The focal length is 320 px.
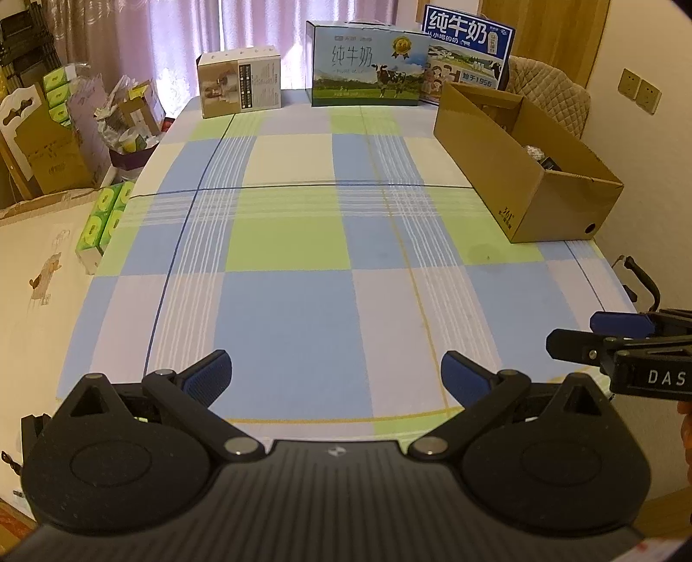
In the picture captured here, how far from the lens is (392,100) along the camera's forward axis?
2.315ft

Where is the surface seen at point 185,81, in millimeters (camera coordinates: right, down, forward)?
(-795, -1017, 1328)

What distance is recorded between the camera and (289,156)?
0.534 meters

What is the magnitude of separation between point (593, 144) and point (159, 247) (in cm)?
126.9

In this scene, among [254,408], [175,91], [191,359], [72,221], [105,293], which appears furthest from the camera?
[175,91]

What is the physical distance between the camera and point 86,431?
0.051 metres

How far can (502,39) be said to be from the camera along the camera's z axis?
0.537 m

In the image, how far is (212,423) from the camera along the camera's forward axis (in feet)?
0.218

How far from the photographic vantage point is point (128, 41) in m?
1.048

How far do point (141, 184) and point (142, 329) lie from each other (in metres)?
0.302

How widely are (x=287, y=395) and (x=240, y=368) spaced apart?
54mm

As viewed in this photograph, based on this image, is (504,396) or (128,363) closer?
(504,396)

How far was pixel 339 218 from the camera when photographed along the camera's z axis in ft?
1.430

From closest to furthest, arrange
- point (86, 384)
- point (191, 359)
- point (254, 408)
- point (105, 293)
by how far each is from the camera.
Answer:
point (86, 384), point (254, 408), point (191, 359), point (105, 293)

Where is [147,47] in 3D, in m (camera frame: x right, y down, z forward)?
(-0.964, -1.155, 1.113)

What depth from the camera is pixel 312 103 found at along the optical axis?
67.4cm

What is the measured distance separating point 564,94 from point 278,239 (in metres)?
1.025

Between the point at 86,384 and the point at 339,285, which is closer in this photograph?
the point at 86,384

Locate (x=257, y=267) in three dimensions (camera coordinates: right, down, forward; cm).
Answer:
(-9.4, -0.9, 37.1)

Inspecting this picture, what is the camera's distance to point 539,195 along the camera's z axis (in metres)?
0.358

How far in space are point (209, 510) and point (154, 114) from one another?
1.300 m

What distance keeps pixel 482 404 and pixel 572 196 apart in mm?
442
